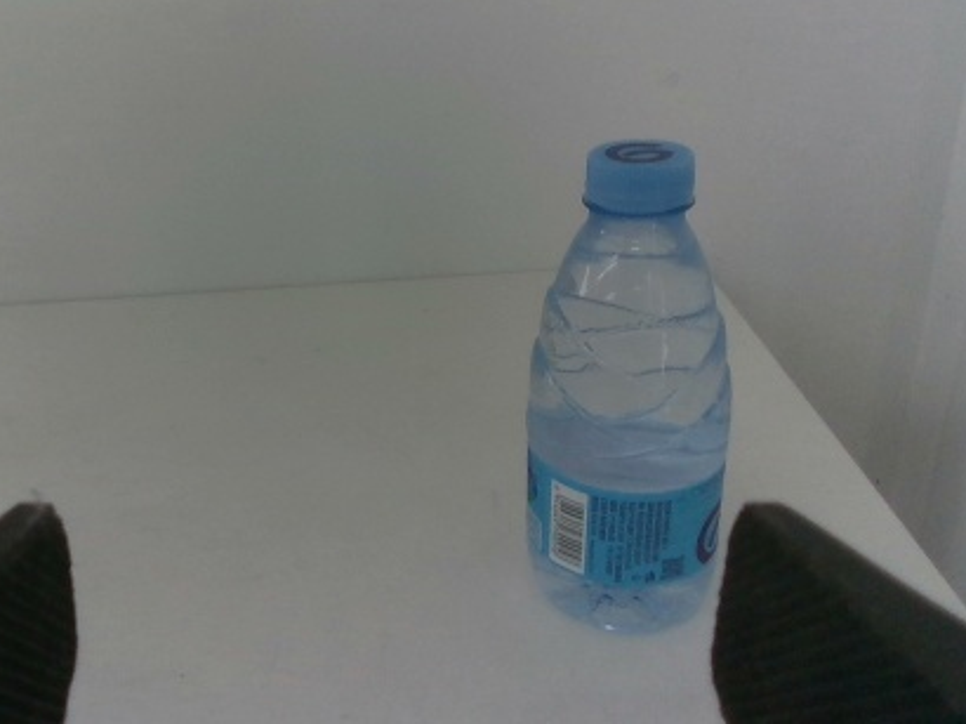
> What does the bottle at (630, 392) measure across?
About 0.062 m.
> So how far away from us is the bottle at (630, 392) in this picture?
About 0.335 m.
> Length of the bottle at (630, 392)?
About 0.165 m.
